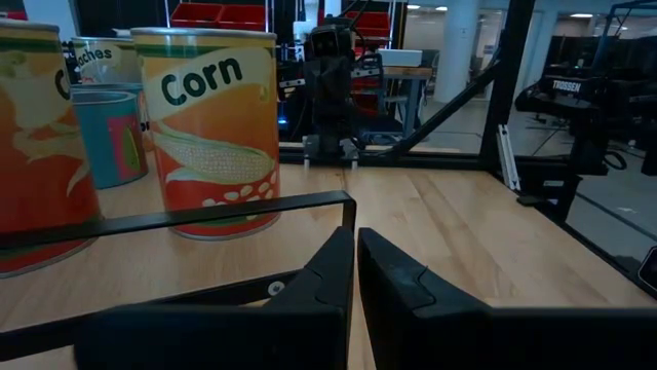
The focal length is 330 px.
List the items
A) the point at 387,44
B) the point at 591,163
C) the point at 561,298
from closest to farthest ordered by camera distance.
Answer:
the point at 561,298 → the point at 591,163 → the point at 387,44

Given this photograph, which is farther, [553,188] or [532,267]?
[553,188]

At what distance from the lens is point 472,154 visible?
79.4 centimetres

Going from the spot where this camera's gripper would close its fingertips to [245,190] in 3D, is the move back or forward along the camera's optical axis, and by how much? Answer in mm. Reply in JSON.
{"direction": "forward", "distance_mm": 62}

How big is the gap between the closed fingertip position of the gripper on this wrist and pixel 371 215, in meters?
0.428

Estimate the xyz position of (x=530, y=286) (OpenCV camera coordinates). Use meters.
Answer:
(0.235, 0.115, 0.387)

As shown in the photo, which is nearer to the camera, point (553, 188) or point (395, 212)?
point (395, 212)

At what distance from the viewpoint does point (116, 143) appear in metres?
0.231

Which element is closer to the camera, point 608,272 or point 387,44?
point 608,272

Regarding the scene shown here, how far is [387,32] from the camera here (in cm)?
380.5

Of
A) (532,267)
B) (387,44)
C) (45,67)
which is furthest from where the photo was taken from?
(387,44)

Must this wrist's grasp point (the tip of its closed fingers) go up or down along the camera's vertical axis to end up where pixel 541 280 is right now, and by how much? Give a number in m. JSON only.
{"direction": "down", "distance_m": 0.093}

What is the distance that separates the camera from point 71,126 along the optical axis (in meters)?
0.155

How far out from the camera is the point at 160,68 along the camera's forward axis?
0.145m

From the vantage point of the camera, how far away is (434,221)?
526mm

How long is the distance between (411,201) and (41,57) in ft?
1.744

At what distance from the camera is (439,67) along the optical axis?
465.9cm

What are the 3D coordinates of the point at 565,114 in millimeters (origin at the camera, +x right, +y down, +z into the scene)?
(567, -177, 794)

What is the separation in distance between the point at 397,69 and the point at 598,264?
188.9 cm

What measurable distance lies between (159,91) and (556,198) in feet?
2.872

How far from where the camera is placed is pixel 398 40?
3.955m

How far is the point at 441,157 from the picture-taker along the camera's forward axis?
31.04 inches

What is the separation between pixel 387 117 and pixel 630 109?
2.176 metres

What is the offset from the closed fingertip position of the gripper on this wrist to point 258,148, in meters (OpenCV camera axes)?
(-0.047, -0.039, 0.059)

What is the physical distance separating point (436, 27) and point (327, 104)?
14.882 ft

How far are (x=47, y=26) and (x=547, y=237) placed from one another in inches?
23.16

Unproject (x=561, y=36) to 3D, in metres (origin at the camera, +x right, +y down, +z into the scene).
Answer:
(3.252, -2.135, 4.635)
